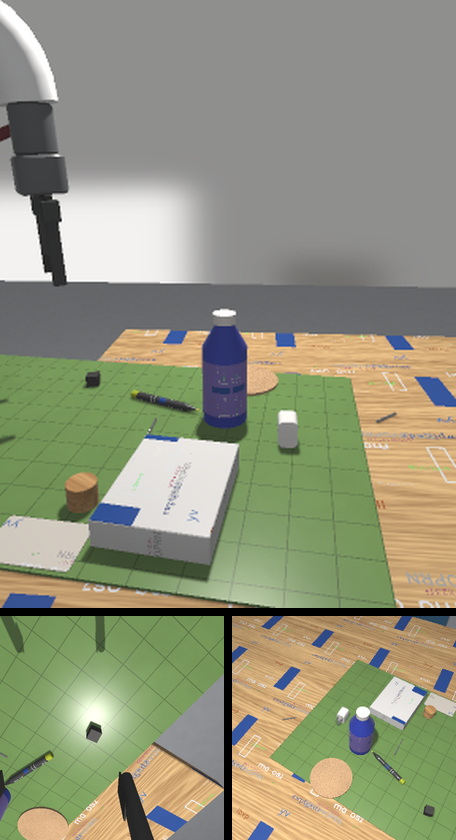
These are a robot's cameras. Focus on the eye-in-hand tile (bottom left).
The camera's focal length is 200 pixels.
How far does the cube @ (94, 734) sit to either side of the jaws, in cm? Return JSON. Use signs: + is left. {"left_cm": -2.8}
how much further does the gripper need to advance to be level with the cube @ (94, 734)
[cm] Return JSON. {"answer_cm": 16.5}
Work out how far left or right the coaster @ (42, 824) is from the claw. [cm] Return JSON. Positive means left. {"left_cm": 7.2}
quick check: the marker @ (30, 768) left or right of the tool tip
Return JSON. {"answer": "left"}
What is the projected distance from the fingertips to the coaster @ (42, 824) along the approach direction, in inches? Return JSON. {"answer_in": 7.3}
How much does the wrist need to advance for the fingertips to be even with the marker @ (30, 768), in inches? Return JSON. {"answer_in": 6.8}
